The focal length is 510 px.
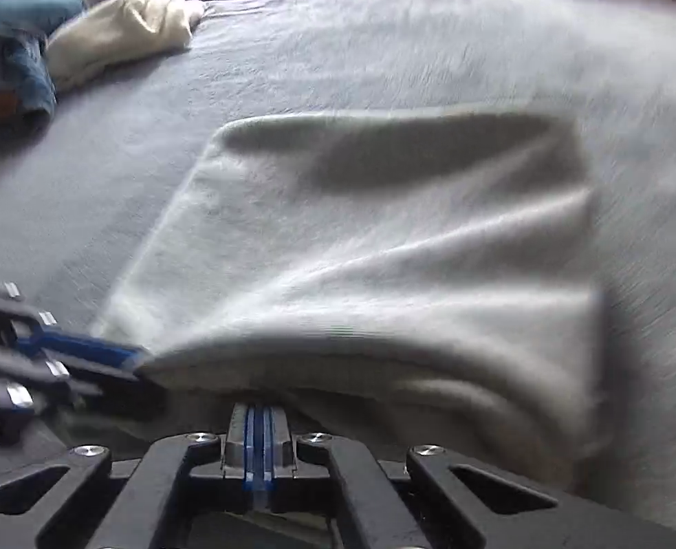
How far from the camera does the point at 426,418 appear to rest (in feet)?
0.504

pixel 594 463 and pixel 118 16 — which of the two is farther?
pixel 118 16

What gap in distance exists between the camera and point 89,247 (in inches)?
12.83

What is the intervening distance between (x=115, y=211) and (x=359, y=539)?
34.4cm

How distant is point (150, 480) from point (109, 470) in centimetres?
1.1

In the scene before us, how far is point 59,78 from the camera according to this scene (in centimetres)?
60.0

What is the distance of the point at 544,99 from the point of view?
15.42 inches

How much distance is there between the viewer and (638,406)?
18.9 cm

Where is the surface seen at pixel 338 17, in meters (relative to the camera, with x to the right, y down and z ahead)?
(0.010, -0.335, 0.615)

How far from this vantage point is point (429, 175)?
0.227 m

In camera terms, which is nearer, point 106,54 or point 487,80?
point 487,80

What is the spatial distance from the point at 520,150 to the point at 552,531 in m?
0.209

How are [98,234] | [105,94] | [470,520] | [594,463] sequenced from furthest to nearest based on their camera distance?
[105,94]
[98,234]
[594,463]
[470,520]

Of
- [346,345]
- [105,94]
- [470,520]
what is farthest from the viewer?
[105,94]

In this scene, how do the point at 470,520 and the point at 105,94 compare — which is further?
the point at 105,94

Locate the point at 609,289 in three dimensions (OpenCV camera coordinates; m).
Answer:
(0.139, 0.006, 0.236)

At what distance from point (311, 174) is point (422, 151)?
61 millimetres

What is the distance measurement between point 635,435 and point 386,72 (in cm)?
38.8

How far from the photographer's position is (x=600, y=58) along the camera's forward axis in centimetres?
45.1

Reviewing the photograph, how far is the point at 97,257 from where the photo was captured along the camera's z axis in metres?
0.316

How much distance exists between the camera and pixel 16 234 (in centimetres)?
35.2

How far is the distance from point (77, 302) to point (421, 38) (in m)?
0.443

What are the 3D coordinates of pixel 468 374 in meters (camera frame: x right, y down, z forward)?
(0.040, 0.030, 0.150)
